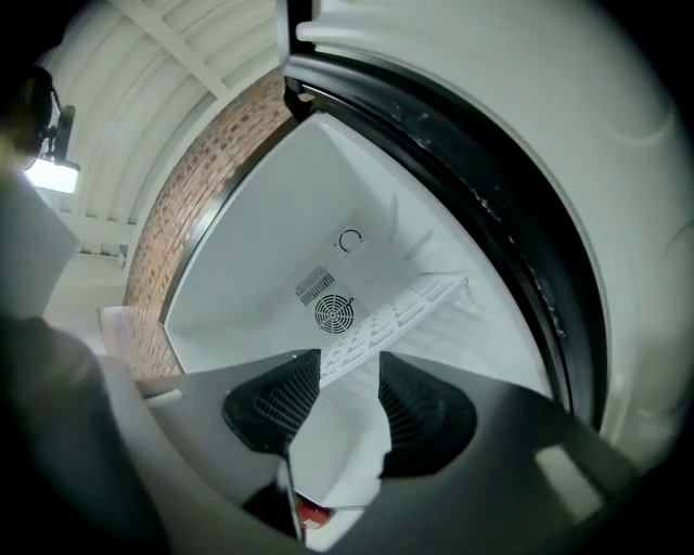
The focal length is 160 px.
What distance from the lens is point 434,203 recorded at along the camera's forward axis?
0.099 metres

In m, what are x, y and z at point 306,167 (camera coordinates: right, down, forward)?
(-0.045, -0.113, 0.159)

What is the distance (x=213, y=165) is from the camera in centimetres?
59.7

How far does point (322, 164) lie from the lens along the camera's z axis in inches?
6.53

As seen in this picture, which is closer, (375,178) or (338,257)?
(375,178)

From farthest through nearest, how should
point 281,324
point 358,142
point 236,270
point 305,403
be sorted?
point 281,324 > point 236,270 > point 358,142 > point 305,403

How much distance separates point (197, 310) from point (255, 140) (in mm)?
753

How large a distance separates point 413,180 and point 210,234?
0.201m

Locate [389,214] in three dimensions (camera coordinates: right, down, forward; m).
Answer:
(0.047, -0.065, 0.176)

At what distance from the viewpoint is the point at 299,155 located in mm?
143

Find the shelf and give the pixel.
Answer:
[401,314]

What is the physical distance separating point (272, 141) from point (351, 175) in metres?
0.090

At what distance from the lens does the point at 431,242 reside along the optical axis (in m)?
0.139

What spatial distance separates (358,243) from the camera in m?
0.320

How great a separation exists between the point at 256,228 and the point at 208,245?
60 mm

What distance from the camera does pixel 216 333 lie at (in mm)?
256

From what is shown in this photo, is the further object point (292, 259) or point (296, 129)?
point (292, 259)

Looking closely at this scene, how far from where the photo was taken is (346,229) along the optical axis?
32.4 cm

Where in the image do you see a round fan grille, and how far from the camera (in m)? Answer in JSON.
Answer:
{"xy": [332, 314], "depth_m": 0.321}
